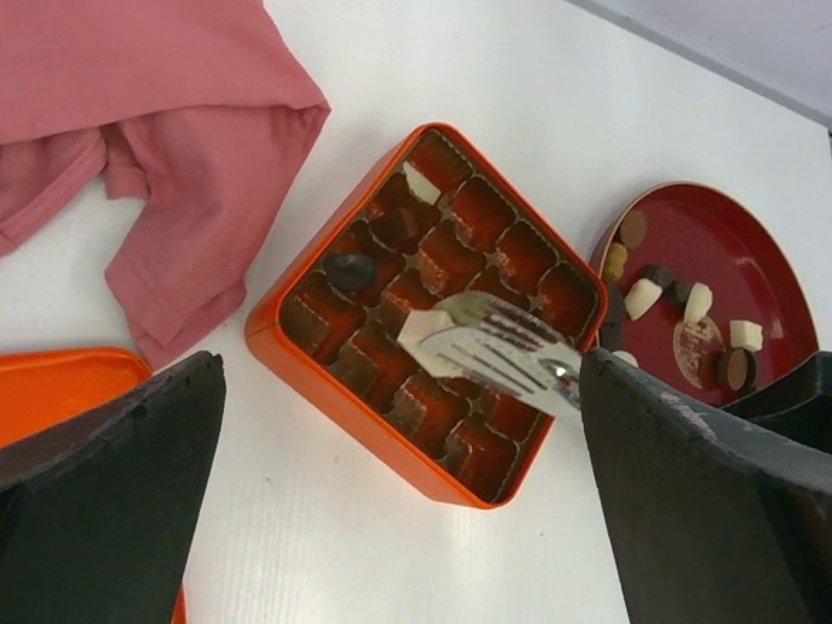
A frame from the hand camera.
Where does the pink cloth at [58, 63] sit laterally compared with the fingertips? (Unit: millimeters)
Left by 171 millimeters.

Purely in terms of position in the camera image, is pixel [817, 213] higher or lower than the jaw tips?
Higher.

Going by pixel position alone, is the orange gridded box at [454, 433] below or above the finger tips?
Below.

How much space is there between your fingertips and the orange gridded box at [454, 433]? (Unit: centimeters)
Approximately 23.4 centimeters.

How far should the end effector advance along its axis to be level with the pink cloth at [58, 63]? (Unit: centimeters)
Approximately 19.9 centimeters.

